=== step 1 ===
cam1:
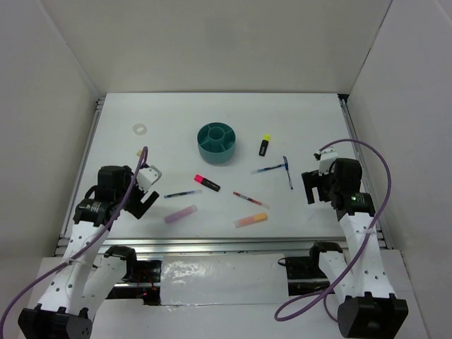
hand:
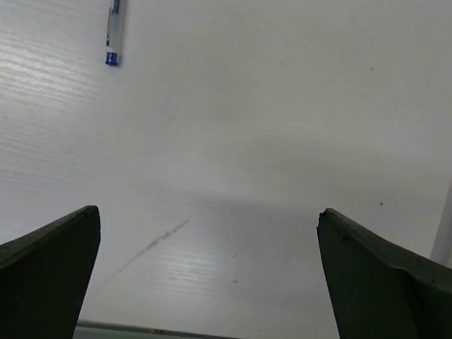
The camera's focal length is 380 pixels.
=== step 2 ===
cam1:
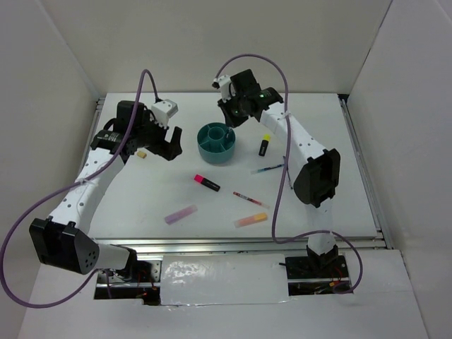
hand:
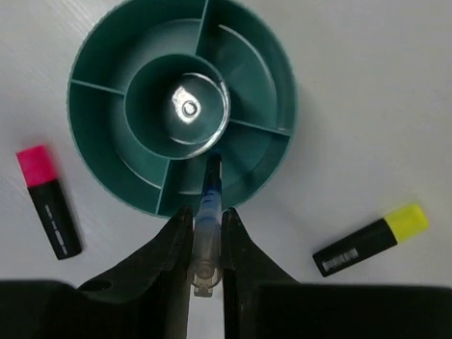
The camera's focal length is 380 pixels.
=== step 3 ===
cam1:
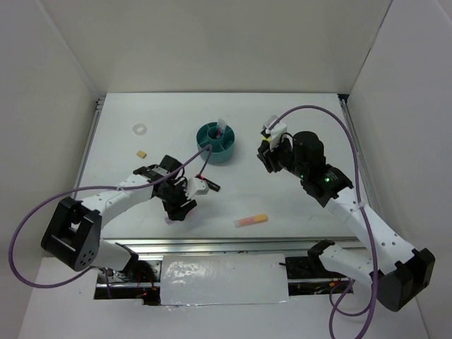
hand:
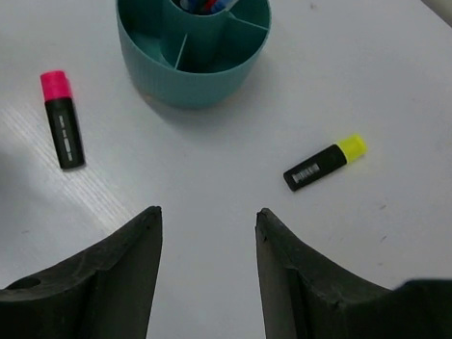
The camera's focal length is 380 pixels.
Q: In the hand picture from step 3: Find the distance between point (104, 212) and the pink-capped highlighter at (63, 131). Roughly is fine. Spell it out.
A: Nine centimetres.
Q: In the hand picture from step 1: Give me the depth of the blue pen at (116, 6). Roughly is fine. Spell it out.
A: Twenty-five centimetres.
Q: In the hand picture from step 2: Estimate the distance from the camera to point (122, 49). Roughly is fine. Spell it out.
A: Twenty-eight centimetres.
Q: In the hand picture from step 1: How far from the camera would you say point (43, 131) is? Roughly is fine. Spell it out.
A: Twenty-five centimetres.
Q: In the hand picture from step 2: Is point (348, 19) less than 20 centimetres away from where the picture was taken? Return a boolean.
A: False
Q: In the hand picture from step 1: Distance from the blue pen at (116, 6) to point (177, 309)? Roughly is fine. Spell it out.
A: Twenty-two centimetres.
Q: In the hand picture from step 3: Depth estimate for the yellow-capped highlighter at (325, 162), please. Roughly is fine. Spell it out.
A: Forty-three centimetres.
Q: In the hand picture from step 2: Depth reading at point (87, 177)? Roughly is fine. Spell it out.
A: Thirty-four centimetres.
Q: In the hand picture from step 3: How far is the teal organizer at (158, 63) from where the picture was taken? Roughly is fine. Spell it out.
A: Thirty-three centimetres.
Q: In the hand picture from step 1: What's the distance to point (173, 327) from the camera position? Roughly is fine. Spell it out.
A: Twenty-nine centimetres.
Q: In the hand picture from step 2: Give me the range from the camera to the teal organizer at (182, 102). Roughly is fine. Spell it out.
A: Twenty-eight centimetres.
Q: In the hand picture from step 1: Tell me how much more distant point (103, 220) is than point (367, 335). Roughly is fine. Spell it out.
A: Seventeen centimetres.
